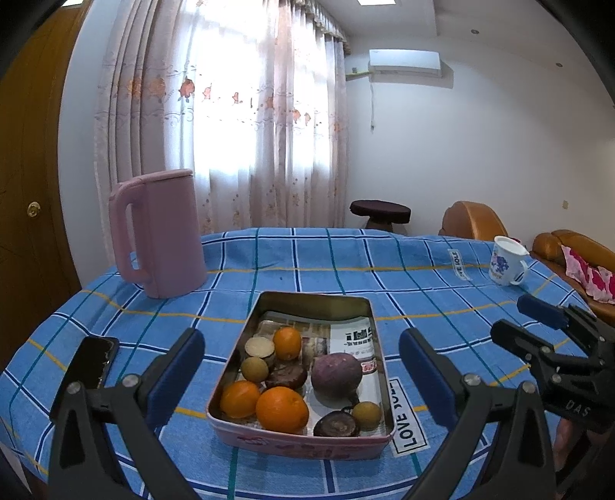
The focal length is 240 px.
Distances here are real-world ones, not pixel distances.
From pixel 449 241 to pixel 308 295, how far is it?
0.42m

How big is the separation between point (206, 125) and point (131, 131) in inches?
16.44

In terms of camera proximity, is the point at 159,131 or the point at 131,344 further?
the point at 159,131

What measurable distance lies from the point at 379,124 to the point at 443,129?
730 millimetres

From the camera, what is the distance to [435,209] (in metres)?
2.21

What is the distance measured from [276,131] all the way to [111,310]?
140.2 centimetres

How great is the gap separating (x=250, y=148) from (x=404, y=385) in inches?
55.53

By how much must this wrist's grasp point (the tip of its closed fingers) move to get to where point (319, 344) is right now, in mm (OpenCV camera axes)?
(21, 52, 108)

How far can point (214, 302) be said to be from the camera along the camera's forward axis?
356 millimetres

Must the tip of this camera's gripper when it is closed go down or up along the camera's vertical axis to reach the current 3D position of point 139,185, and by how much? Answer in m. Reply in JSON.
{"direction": "up", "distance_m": 0.151}

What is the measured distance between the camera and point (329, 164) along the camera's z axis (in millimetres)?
2114

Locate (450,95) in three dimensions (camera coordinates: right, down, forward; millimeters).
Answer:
(1592, -1780, 1637)

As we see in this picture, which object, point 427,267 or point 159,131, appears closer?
point 427,267

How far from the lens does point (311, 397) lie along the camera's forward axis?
0.686 ft

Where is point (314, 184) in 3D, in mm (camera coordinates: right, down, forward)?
(127, -728, 2077)

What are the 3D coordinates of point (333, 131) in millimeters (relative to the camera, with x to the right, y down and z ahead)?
(327, -1304, 2051)

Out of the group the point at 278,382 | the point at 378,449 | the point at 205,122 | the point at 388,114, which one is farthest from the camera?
the point at 388,114

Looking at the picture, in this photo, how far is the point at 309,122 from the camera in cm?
172.5

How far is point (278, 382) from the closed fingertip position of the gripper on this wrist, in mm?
103

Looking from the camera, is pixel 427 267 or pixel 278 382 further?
pixel 427 267

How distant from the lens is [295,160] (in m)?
1.68

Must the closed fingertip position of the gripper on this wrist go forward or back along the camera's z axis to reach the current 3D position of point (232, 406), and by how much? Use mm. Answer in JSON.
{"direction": "forward", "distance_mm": 39}

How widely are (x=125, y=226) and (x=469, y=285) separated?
64.2 cm

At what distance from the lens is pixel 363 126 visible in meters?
2.25

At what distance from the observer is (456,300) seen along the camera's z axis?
1.181 ft

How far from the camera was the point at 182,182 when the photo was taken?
12.93 inches

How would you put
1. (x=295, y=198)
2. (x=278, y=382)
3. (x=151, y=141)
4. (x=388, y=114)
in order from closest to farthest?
(x=278, y=382), (x=151, y=141), (x=295, y=198), (x=388, y=114)
